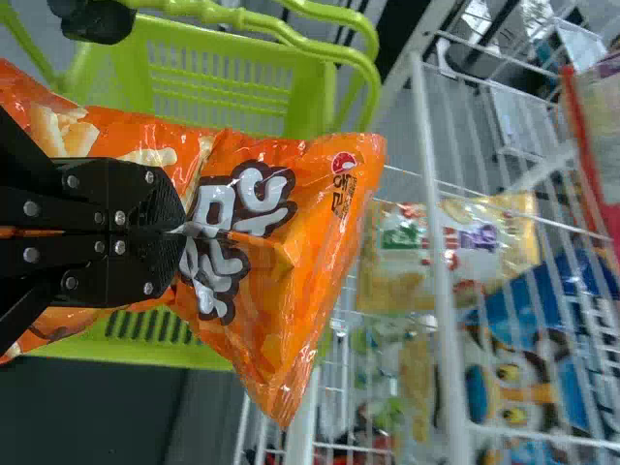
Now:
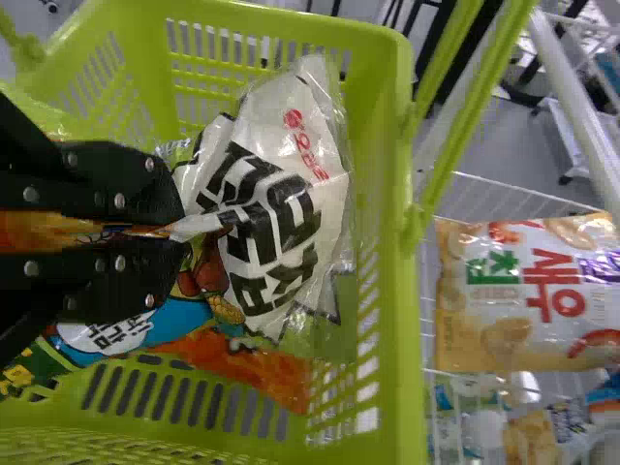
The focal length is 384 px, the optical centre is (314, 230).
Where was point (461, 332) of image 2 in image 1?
[374, 283]
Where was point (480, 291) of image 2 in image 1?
[390, 253]
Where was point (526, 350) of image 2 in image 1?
[416, 295]
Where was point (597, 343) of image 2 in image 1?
[463, 289]
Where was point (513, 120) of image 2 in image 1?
[457, 101]
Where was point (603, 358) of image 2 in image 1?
[466, 300]
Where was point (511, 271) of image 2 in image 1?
[413, 239]
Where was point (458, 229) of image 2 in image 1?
[380, 207]
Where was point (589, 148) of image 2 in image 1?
[423, 169]
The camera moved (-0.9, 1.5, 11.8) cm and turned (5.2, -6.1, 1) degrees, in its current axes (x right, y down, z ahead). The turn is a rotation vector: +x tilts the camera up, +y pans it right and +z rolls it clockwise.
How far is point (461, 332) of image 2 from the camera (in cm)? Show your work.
Match in image 1: (374, 283)
Lens distortion: small
Without the rotation = (374, 283) rotated by (-5.2, 6.1, -1) degrees = (419, 319)
Parallax in x = 419 - 461 = -42 px
Pixels from centre = 419 - 314 = 105 px
Depth = (focal length · move right - pixels from centre · move ahead) / parallax = (384 · (-0.9) - 105 · 11.8) / (-42) = (-345.6 - 1239) / (-42) = -1584.6 / (-42) = 37.7 cm
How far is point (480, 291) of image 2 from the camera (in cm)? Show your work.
Match in image 1: (390, 253)
Lens distortion: small
Without the rotation = (390, 253) rotated by (-5.2, 6.1, -1) degrees = (435, 288)
Parallax in x = 435 - 480 = -45 px
Pixels from centre = 435 - 314 = 121 px
Depth = (focal length · move right - pixels from centre · move ahead) / parallax = (384 · (-0.9) - 121 · 11.8) / (-45) = (-345.6 - 1427.8) / (-45) = -1773.4 / (-45) = 39.4 cm
